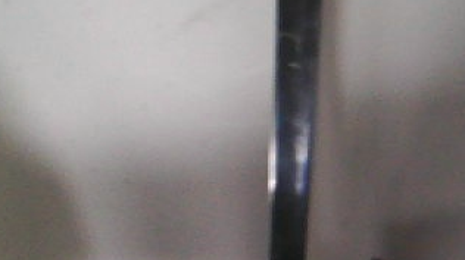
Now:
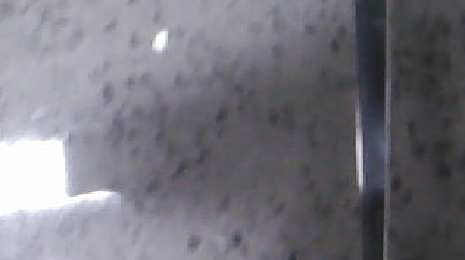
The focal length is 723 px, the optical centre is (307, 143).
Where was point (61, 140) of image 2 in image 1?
out of view
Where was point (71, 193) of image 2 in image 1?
out of view
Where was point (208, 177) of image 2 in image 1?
out of view
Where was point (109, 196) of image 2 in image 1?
out of view
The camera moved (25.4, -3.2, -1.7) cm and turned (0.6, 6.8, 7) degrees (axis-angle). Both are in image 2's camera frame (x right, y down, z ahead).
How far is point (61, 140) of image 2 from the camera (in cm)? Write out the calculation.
Match in image 1: out of view, so can't triangulate
Depth by eye ≈ 14.4 cm
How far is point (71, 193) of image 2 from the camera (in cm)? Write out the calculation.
Match in image 1: out of view, so can't triangulate
Depth by eye ≈ 14.6 cm
